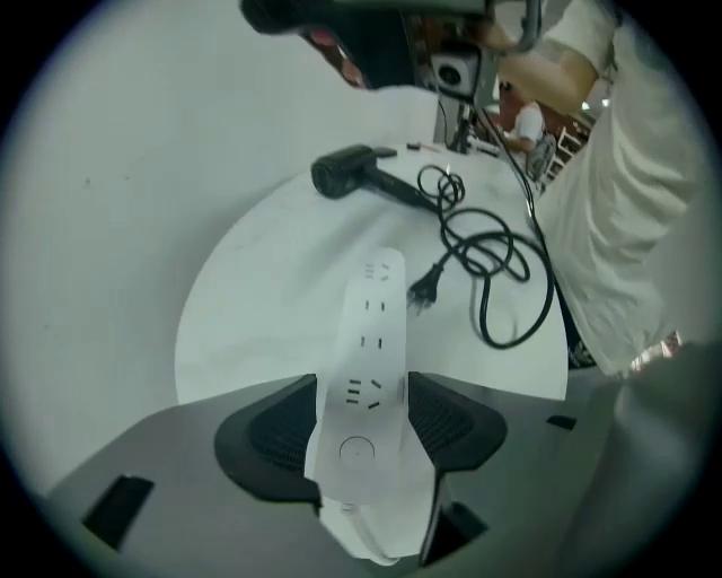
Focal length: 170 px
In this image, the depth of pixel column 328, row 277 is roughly 18 cm.
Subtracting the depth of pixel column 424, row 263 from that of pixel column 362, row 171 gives 7 cm.
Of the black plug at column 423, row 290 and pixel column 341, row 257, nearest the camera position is the black plug at column 423, row 290.
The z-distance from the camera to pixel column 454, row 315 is 15 cm.
